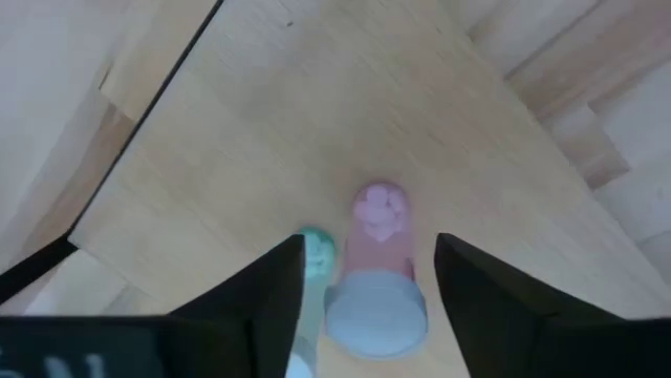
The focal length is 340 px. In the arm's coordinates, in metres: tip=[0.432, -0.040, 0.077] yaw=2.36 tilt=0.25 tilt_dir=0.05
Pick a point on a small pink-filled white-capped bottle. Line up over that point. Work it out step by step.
Small pink-filled white-capped bottle: pixel (376, 275)
Spot straight below the gripper: (370, 248)
Error right in the image ≈ 0.004 m
Error up in the image ≈ 0.009 m, ignoring height (the point only appears below the landing spot because of the viewpoint)
Image right, in the arm's axes = (cos(yaw), sin(yaw)) = (cos(2.36), sin(2.36)) = (-0.710, 0.704)
Image up, in the arm's axes = (-sin(yaw), cos(yaw)) = (-0.704, -0.710)
Move = error right × image right + error up × image up = 0.004 × (-0.710, 0.704) + 0.009 × (-0.704, -0.710) = (-0.009, -0.004) m
Goal = tip + move = (0.432, -0.040) + (-0.009, -0.004) = (0.423, -0.044) m
Length of the move = √((-0.009)² + (-0.004)²) = 0.010 m
Already lined up (within 0.02 m)? 0.010 < 0.02, so yes
